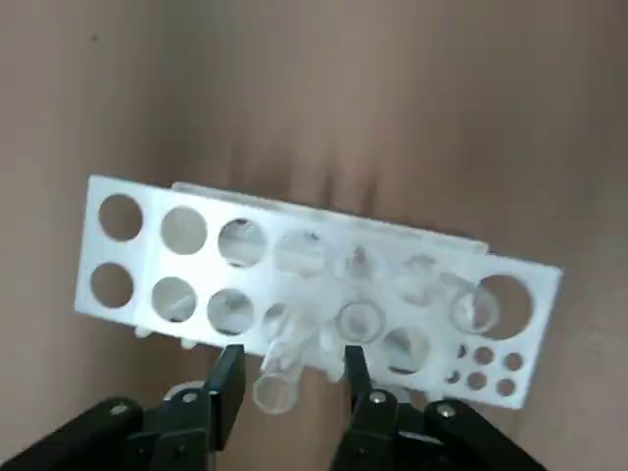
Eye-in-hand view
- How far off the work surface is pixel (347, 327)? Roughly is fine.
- It's 9 centimetres up.
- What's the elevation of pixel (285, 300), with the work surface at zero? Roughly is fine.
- Its height is 10 centimetres.
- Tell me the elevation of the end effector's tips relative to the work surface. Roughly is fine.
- The tips are 12 centimetres up.
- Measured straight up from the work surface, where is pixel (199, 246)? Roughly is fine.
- It's 9 centimetres up.
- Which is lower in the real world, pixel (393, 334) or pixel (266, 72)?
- Pixel (266, 72) is lower.
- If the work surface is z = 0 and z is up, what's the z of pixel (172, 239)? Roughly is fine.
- Its height is 9 centimetres.
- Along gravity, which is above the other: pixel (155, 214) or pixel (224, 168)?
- It's pixel (155, 214).
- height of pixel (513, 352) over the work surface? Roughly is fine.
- Its height is 9 centimetres.
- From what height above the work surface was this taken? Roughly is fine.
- It's 27 centimetres up.
